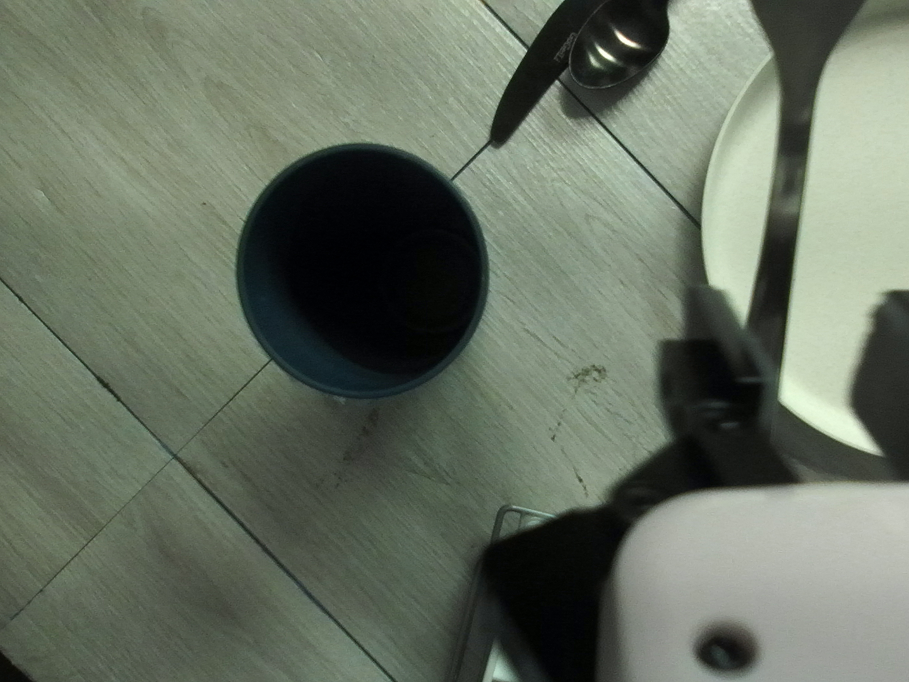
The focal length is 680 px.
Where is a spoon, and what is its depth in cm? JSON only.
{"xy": [623, 31], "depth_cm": 36.3}
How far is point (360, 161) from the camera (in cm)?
24.8
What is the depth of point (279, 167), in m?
0.387
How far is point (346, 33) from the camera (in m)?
0.381
